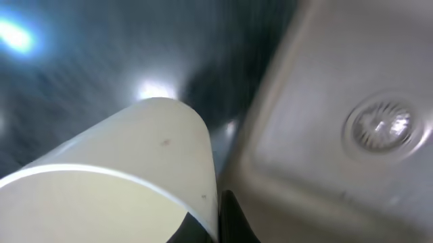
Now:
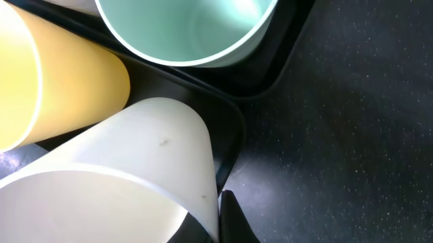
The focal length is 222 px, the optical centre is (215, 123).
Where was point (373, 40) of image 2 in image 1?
out of view
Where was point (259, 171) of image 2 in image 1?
out of view
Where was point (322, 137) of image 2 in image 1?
out of view
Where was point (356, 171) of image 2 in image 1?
out of view
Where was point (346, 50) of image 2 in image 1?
out of view
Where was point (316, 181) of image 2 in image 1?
out of view
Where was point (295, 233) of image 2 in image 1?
out of view
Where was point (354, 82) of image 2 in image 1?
out of view
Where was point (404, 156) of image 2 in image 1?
out of view
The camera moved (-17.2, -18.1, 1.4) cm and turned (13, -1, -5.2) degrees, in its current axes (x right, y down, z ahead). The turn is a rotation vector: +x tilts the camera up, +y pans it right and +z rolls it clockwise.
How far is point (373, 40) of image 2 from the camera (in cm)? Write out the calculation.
Same point in image 1: out of view, so can't triangulate
Depth ≈ 14.0 cm
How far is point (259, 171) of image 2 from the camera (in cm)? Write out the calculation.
Same point in image 1: out of view, so can't triangulate
Depth ≈ 16.7 cm
